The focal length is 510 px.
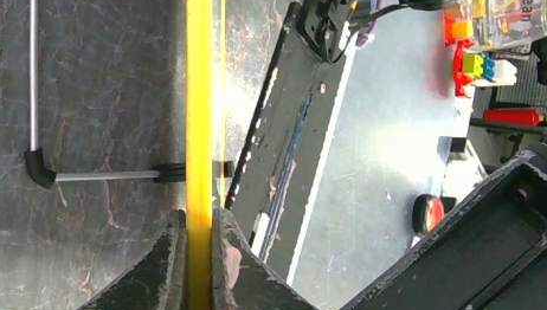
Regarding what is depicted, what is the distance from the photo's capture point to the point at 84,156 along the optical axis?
1.060ft

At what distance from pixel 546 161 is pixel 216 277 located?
11.9cm

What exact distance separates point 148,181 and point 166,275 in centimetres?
28.4

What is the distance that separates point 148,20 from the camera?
0.363 metres

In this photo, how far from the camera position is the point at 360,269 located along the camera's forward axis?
2.175 feet

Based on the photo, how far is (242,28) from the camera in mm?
453

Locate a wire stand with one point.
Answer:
(33, 60)

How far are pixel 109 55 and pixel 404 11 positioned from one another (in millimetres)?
521

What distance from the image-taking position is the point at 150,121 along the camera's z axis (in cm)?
37.0

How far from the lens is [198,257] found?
10.6 centimetres

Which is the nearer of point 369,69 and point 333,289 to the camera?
point 333,289

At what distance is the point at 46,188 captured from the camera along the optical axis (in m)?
0.300

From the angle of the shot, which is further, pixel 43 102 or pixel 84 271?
pixel 84 271

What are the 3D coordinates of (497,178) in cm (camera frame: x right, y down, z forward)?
(6.8, 0.7, 16.8)

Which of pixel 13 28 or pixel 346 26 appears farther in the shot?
pixel 346 26

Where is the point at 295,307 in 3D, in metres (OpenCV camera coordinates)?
(0.003, 0.024, 0.083)

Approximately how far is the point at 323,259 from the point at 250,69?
241mm

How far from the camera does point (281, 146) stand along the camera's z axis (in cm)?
51.1
